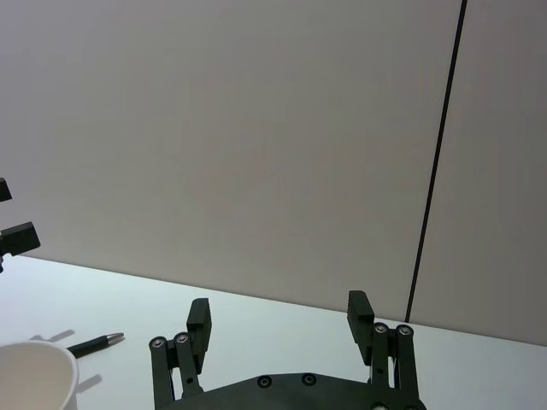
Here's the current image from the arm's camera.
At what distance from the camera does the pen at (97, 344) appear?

Its depth is about 0.352 m.

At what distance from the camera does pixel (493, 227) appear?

Its depth is about 0.338 m.

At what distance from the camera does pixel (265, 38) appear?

Its depth is about 0.338 m.

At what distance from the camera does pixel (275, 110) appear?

Its depth is about 0.360 m.

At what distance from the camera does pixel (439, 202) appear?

Its depth is about 0.345 m.

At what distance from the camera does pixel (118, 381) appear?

Its depth is about 0.333 m.

